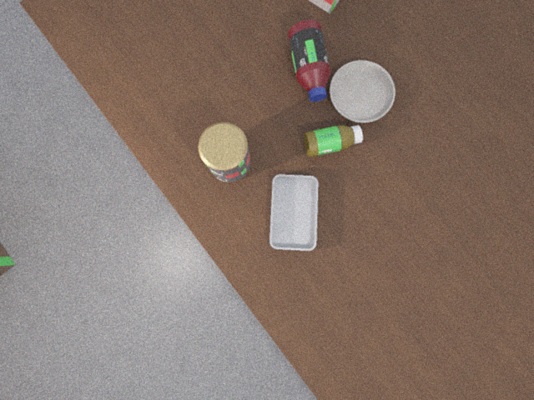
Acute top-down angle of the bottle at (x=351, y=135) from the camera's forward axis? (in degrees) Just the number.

78

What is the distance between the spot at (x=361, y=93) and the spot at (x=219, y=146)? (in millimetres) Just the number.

296

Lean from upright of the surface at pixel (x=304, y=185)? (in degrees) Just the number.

90

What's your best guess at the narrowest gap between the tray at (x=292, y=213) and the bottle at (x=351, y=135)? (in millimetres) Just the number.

35

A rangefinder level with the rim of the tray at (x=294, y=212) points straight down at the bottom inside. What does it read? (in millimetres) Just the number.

18

